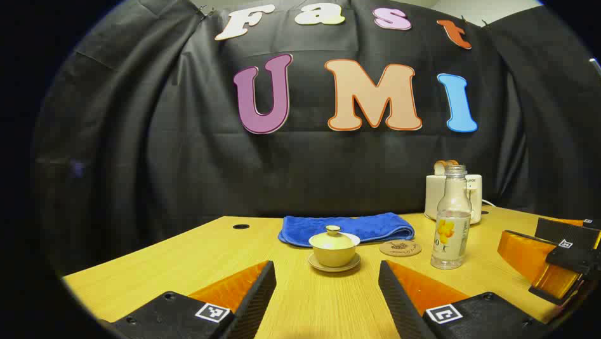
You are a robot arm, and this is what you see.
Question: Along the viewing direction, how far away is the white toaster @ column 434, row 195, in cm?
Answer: 52.2

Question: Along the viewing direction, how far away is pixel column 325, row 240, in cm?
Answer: 29.4

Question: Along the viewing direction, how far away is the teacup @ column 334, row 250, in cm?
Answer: 27.3

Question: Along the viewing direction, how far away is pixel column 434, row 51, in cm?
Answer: 62.5

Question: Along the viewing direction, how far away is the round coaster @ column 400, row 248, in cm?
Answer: 34.5

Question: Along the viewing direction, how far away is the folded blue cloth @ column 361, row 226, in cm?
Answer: 45.5

